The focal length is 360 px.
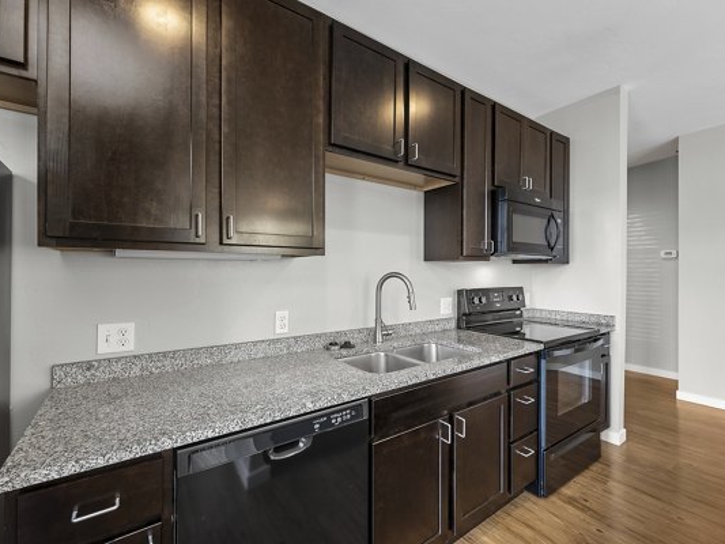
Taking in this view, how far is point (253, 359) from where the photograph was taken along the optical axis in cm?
170

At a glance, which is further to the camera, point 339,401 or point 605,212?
point 605,212

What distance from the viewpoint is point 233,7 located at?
134 centimetres

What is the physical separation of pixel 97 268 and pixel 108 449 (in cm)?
78

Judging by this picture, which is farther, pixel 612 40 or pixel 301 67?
pixel 612 40

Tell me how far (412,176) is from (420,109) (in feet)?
1.18

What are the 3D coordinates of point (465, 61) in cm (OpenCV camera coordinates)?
(68, -138, 235)

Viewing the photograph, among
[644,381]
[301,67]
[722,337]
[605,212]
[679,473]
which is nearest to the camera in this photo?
[301,67]

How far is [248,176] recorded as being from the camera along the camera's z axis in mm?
1378

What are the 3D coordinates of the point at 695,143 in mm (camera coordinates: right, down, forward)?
(3290, -1268, 3491)

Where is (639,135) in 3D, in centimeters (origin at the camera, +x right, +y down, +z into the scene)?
(280, -138, 358)

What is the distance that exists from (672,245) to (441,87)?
12.9 ft

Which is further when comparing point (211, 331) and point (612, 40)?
point (612, 40)

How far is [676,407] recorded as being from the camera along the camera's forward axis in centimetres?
344

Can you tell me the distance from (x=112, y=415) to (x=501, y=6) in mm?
2427

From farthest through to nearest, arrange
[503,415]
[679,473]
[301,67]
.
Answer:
[679,473], [503,415], [301,67]

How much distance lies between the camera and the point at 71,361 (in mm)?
1335

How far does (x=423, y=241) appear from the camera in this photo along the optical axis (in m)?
2.43

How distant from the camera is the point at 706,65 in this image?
93.6 inches

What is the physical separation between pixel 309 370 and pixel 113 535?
0.78 meters

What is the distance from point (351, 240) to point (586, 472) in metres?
2.18

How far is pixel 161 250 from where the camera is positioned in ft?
4.12

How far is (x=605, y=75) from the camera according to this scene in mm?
2519
